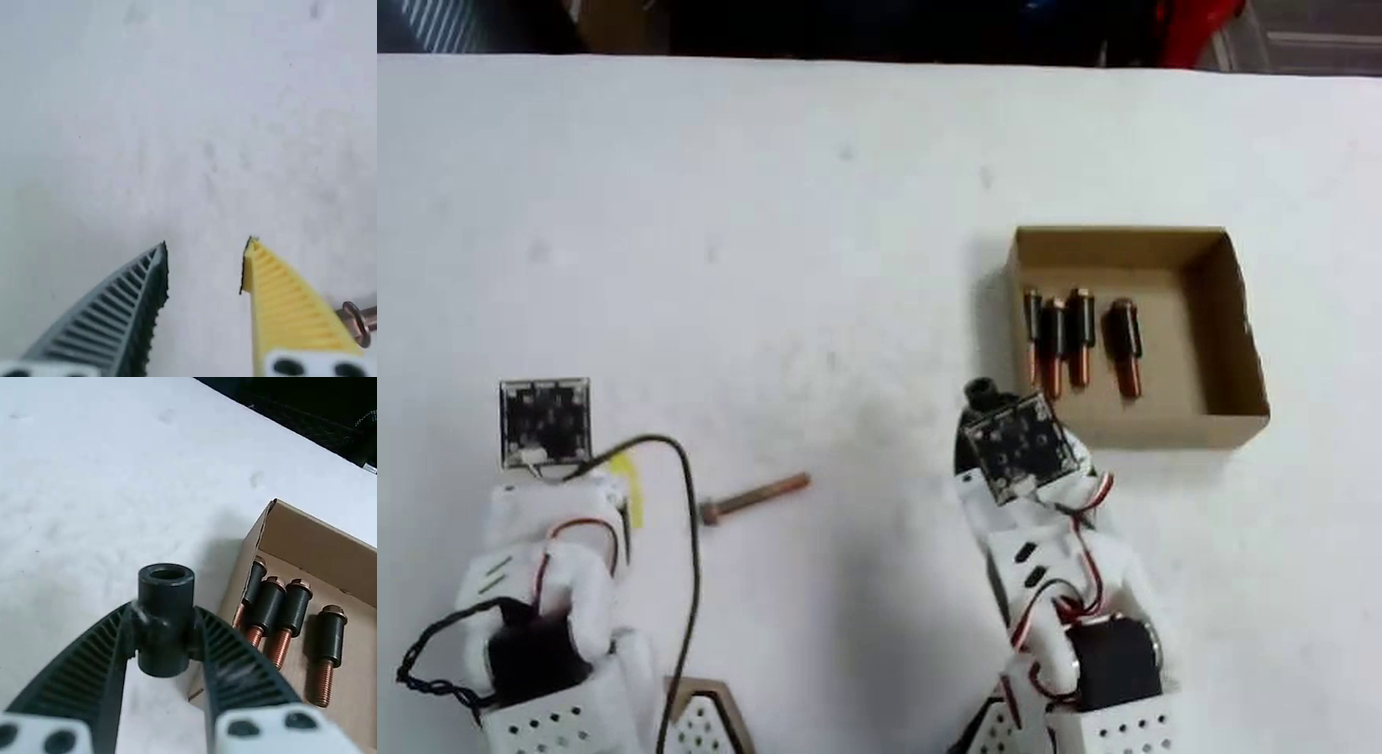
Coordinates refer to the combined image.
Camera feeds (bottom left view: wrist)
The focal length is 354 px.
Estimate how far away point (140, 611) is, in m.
0.13
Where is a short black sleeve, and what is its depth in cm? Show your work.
Position in the image: (163, 653)
Edges: (162, 563), (165, 677)
Size in pixels = sqrt((165 - 162)**2 + (677 - 563)**2) = 114 px
Physical size ~ 4.3 cm
Distance = focal length * physical size / size in pixels = 354 * 4.3 / 114 = 13.4 cm
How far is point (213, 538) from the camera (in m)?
0.28
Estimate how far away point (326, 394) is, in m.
0.52
